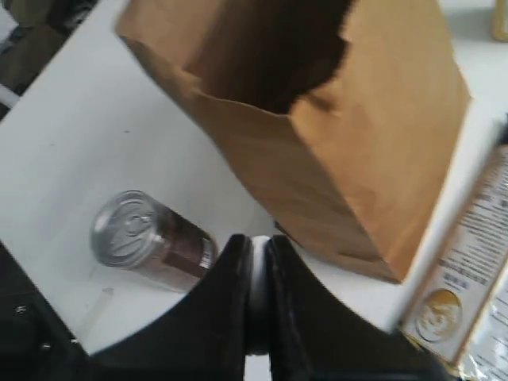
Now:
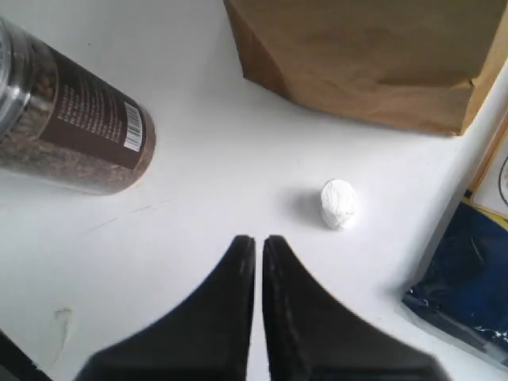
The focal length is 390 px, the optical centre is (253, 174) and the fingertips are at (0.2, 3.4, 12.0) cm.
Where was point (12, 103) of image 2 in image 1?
[155, 244]
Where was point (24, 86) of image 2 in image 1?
[161, 235]
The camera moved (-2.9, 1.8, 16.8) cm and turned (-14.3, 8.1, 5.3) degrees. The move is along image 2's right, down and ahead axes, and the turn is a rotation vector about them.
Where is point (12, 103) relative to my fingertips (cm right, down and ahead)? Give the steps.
Match in image 1: (155, 244)
Lens distortion: small
Corrected for the turn = (155, 244) rotated by (14.3, -8.1, -5.3) degrees = (98, 158)
Parallax in x = 98 − 12 = 86 px
Pixels from centre = 98 − 253 = -155 px
Depth = (focal length × move right − pixels from centre × move ahead) / parallax = (390 × (-2.9) − (-155) × 16.8) / 86 = (-1131 − (-2604)) / 86 = 1473 / 86 = 17.1 cm
Right of the camera = (x − centre x) × depth / focal length = (12 − 253) × 17.1 / 390 = -10.6 cm
Down from the camera = (y − centre y) × depth / focal length = (103 − 174) × 17.1 / 390 = -3.1 cm
Offset = (right, down, depth) − fingertips = (-10.6, -3.1, 17.1) − (0.2, 3.4, 12.0) = (-10.8, -6.5, 5.1) cm
If I closed now, would that point be between the fingertips? no
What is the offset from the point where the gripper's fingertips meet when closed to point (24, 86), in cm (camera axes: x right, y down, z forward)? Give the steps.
Match in image 1: (161, 235)
Lens distortion: small
Corrected for the turn = (161, 235) rotated by (14.3, -8.1, -5.3) degrees = (103, 149)
Parallax in x = 103 − 24 = 79 px
Pixels from centre = 103 − 253 = -150 px
Depth = (focal length × move right − pixels from centre × move ahead) / parallax = (390 × (-2.9) − (-150) × 16.8) / 79 = (-1131 − (-2520)) / 79 = 1389 / 79 = 17.6 cm
Right of the camera ≈ -10.2 cm
Down from the camera ≈ -3.9 cm
Offset = (right, down, depth) − fingertips = (-10.2, -3.9, 17.6) − (0.2, 3.4, 12.0) = (-10.4, -7.3, 5.6) cm
If I closed now, would that point be between the fingertips? no
